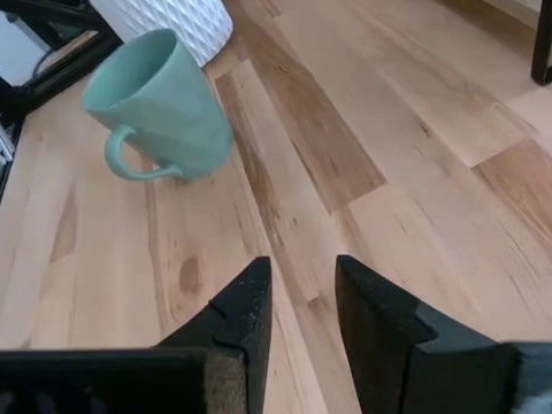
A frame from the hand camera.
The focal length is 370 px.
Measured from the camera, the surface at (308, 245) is 0.244 m away.
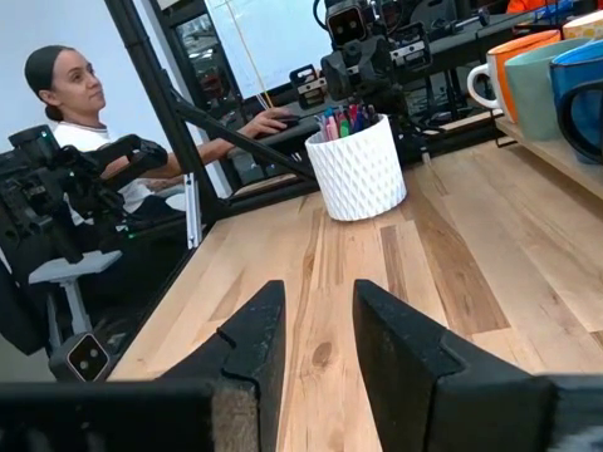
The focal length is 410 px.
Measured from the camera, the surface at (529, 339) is 0.304 m away.
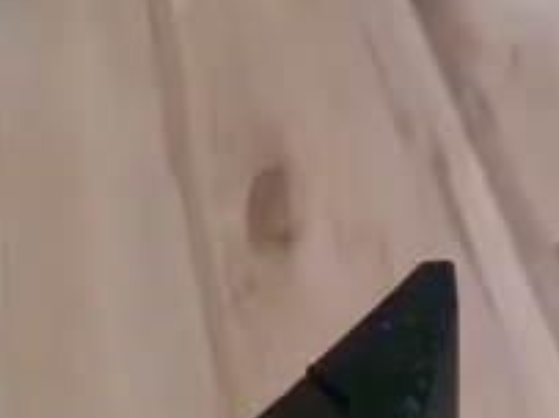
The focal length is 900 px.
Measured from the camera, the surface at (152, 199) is 0.312 m away.
